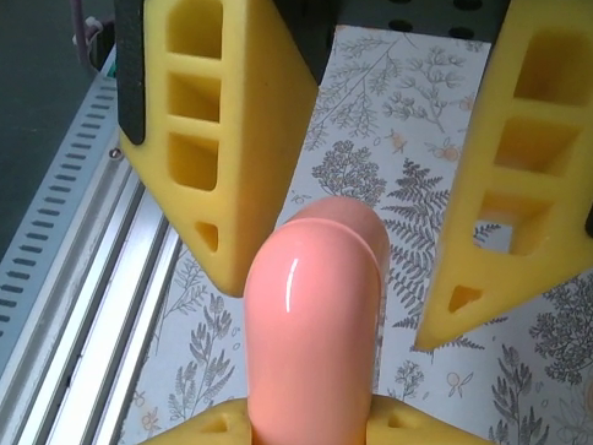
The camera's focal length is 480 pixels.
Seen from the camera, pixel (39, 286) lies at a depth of 348 mm.
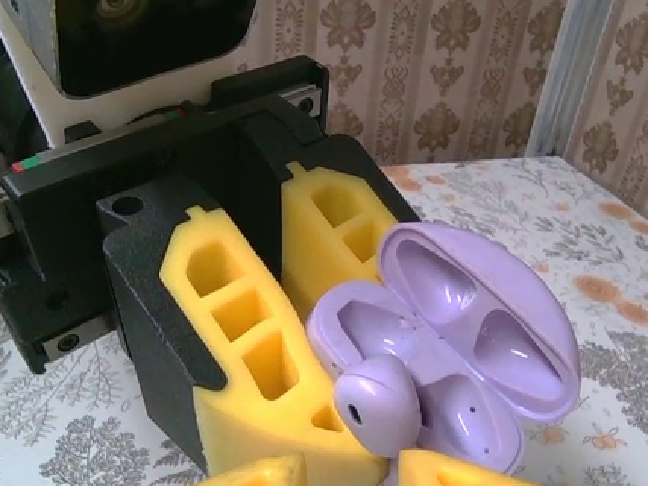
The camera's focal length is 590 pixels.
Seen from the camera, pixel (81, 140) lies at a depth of 133 mm.
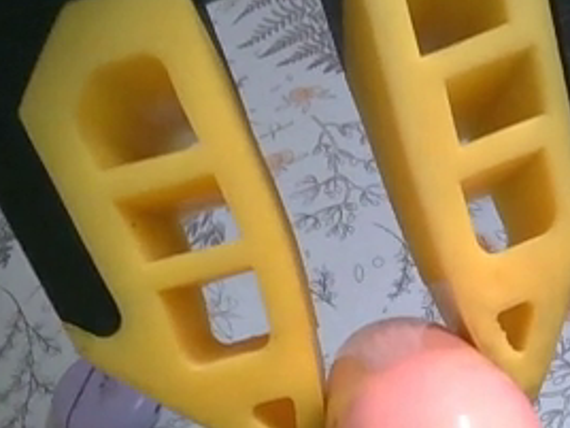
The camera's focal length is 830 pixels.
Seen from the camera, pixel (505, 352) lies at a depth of 97 mm.
